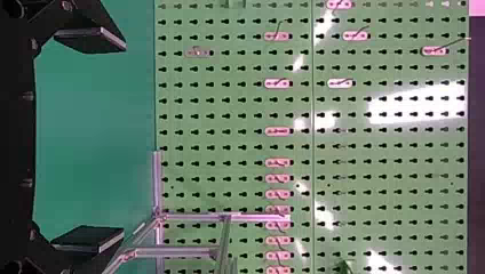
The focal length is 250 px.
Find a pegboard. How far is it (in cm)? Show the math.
Position in the image: (312, 104)
Endpoints: (158, 136), (466, 136)
Size in the image = 466 − 158 = 308 px
Real size ≈ 97.3 cm
Depth = focal length × real size ÷ size in the image = 250 × 97.3 ÷ 308 = 79.0 cm
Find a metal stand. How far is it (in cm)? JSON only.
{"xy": [132, 251], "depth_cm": 53.0}
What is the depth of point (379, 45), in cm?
76.8
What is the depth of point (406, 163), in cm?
77.7
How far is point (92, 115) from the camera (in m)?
0.452
